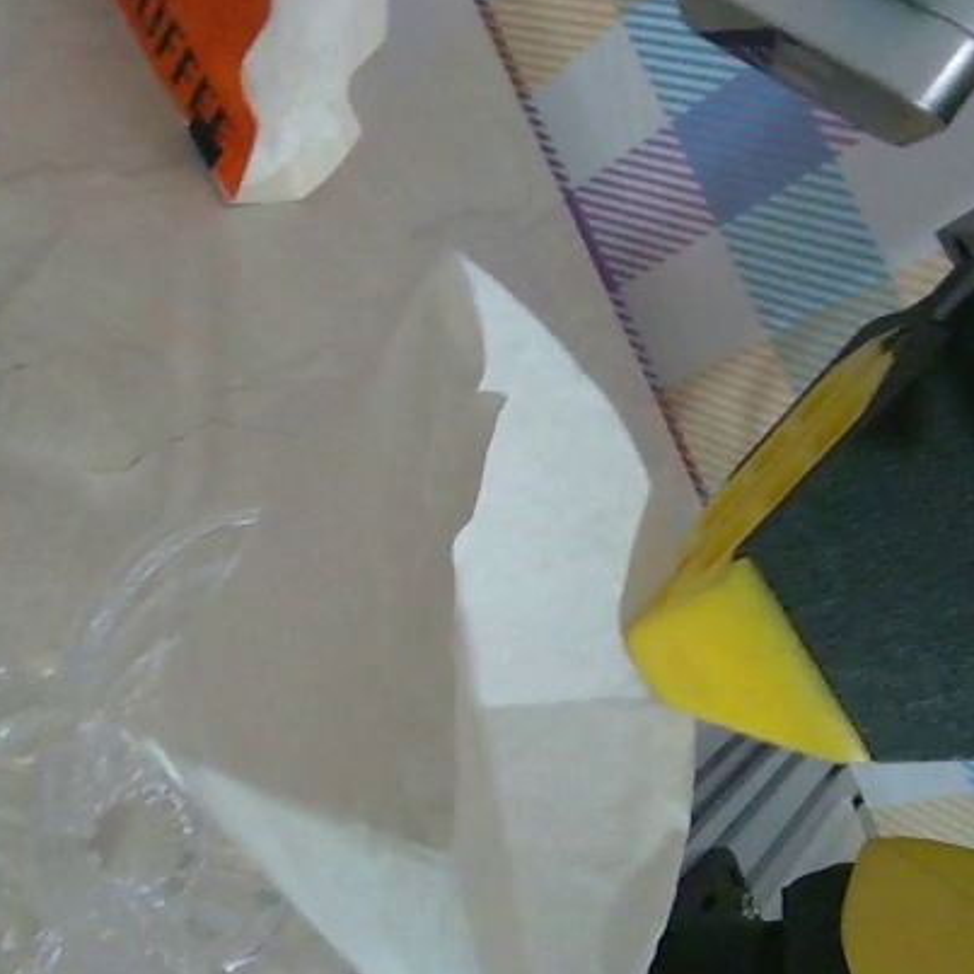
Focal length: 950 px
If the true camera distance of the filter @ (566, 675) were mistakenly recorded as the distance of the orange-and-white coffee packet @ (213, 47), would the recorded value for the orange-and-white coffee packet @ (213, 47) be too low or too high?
Too low.

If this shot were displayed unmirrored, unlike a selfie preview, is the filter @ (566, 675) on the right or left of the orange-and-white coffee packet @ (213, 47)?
Right.

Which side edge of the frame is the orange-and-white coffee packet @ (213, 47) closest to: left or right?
Left.

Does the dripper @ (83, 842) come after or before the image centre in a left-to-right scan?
Before.

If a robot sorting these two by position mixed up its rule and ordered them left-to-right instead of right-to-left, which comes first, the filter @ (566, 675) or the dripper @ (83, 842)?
The dripper.

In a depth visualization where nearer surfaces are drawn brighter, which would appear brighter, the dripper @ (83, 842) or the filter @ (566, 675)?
The filter.

